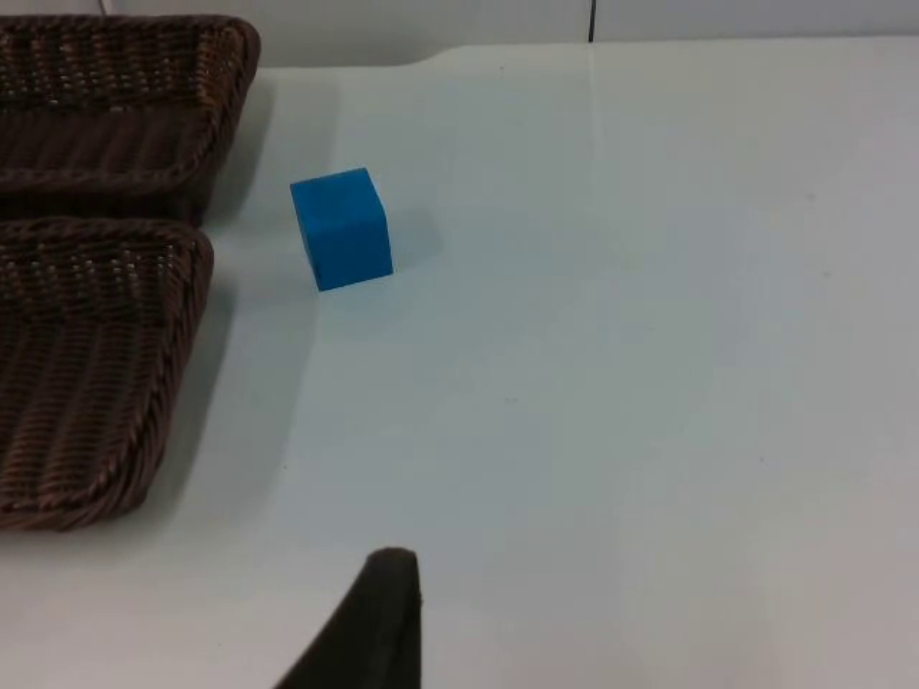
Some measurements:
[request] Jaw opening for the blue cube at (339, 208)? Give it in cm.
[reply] 5.0 cm
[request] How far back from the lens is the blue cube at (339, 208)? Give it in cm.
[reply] 52.2 cm
